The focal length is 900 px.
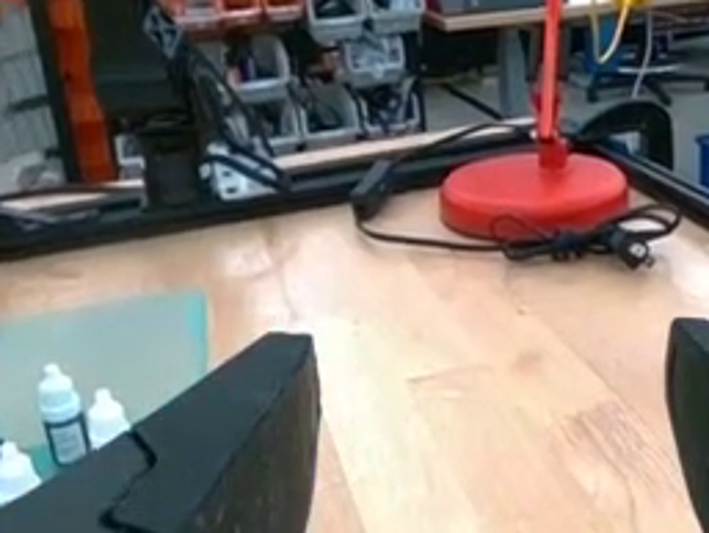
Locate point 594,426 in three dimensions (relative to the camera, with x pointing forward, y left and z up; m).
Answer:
(0.419, -0.113, -0.075)

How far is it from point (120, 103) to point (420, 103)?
69.49 inches

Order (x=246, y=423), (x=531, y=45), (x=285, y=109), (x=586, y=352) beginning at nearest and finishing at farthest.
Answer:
(x=246, y=423) → (x=586, y=352) → (x=285, y=109) → (x=531, y=45)

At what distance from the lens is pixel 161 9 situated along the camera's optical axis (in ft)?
2.21

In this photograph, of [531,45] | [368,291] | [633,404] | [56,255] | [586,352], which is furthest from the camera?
[531,45]

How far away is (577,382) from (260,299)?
23.1 cm

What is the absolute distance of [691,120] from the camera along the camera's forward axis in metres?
3.24

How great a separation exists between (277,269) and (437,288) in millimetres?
126

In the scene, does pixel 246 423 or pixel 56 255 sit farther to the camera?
pixel 56 255

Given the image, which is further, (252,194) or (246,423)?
(252,194)

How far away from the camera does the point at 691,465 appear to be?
9.7cm

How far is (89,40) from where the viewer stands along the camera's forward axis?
2.165ft

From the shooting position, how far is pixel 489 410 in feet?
1.45

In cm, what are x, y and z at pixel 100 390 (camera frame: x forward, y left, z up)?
(45.8, 12.5, -6.1)

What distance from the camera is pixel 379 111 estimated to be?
2.38 meters

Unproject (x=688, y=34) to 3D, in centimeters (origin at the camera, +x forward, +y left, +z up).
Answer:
(365.0, -142.3, 98.6)

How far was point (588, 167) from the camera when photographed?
68.8 centimetres

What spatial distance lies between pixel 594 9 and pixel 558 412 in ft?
6.42

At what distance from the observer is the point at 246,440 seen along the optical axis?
2.93 inches

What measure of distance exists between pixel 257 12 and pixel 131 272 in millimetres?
1706

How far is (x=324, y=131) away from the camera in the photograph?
93.64 inches

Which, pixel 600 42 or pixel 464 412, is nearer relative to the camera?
pixel 464 412

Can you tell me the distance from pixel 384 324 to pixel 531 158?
9.92 inches
